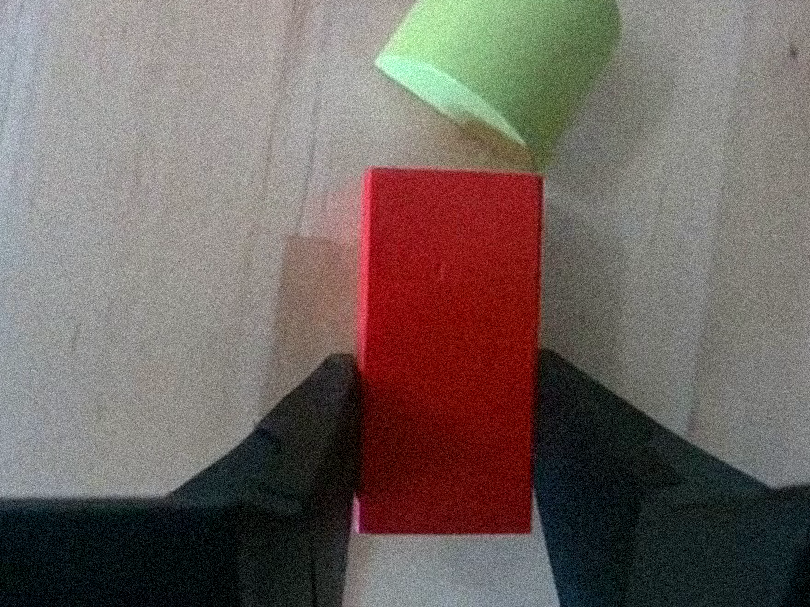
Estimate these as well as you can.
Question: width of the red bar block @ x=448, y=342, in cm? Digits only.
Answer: 2.8

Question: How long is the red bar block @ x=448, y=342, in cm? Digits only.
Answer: 5.6

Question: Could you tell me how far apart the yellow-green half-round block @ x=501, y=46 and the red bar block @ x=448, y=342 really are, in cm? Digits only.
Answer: 4.8

